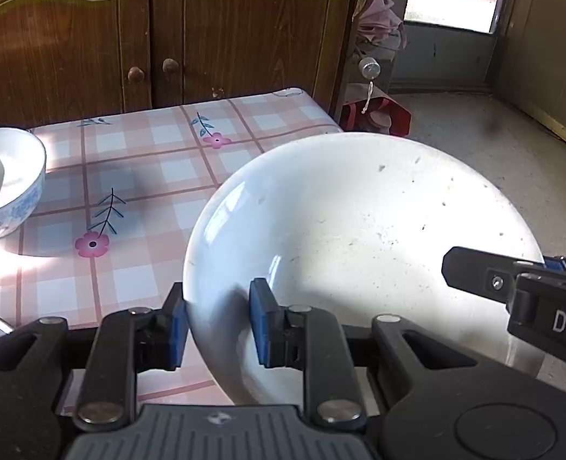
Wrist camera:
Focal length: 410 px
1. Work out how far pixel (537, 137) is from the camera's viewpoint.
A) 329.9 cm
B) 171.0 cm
B
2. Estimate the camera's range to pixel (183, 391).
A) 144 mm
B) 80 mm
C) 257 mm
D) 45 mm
C
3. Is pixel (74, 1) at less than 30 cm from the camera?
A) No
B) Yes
A
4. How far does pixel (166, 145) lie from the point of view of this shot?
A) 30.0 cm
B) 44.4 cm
B
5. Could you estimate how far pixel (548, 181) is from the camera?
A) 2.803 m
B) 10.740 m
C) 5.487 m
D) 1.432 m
D
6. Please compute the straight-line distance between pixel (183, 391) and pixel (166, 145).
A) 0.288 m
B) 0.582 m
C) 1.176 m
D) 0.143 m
A
